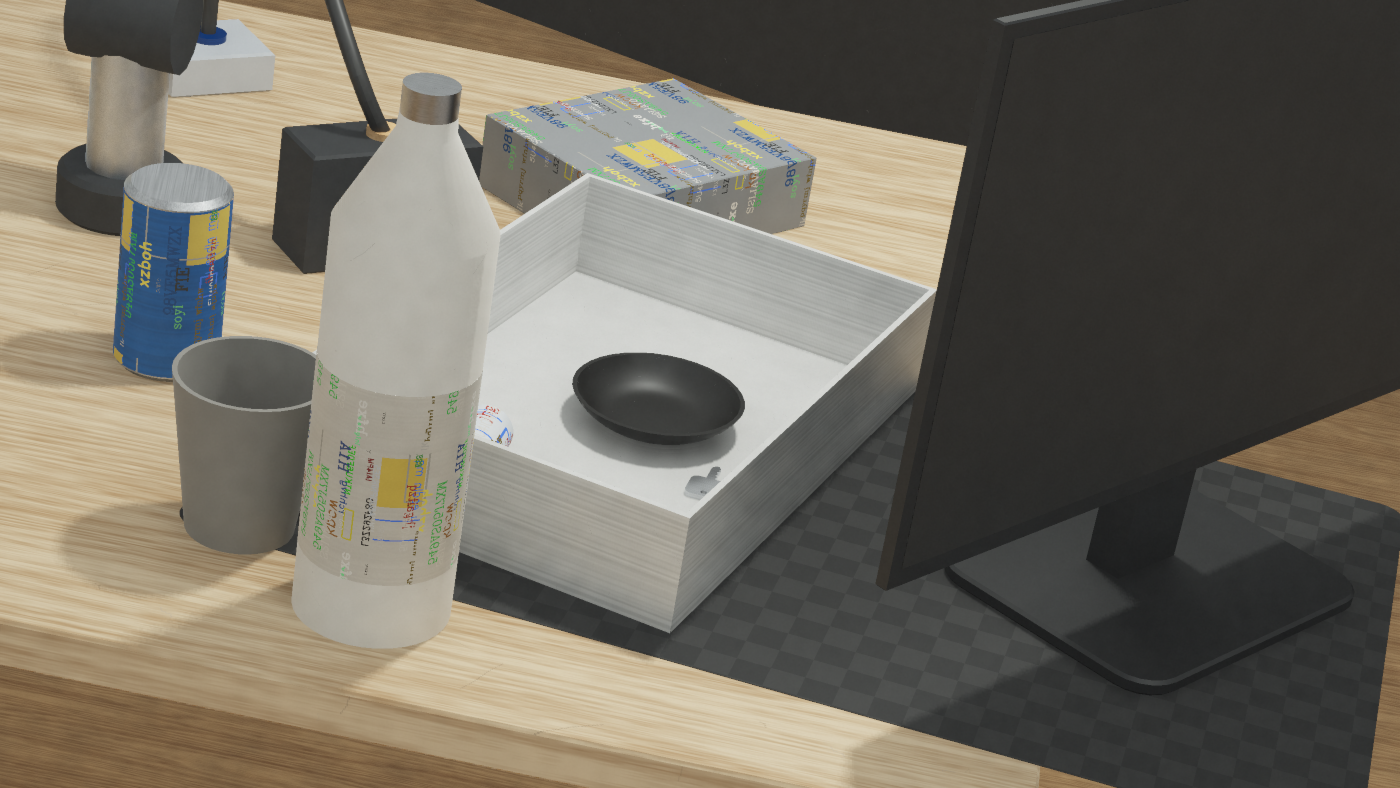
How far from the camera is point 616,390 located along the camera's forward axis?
1.89 metres

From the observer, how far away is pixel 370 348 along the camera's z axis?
4.976ft

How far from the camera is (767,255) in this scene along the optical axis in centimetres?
198.0

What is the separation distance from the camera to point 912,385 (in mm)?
1960

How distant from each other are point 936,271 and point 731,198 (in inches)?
6.36

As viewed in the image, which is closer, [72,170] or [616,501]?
[616,501]

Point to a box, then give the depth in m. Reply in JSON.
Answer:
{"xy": [650, 154], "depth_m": 2.117}

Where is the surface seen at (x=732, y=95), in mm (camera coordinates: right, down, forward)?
(55, -501, 4972)

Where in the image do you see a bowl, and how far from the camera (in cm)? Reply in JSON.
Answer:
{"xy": [658, 397], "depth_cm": 189.2}

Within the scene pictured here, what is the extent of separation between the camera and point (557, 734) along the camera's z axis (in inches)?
61.14

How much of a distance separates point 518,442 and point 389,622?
252 millimetres

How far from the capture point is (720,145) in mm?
2151

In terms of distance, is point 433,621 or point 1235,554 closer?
point 433,621

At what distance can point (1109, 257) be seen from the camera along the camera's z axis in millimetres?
1586

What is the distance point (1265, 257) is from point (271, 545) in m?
0.59

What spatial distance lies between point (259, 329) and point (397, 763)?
4.259 feet

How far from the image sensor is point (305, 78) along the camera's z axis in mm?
2292

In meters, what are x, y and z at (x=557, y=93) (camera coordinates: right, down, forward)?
(-0.113, -0.238, 2.343)

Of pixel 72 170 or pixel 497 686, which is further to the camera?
pixel 72 170
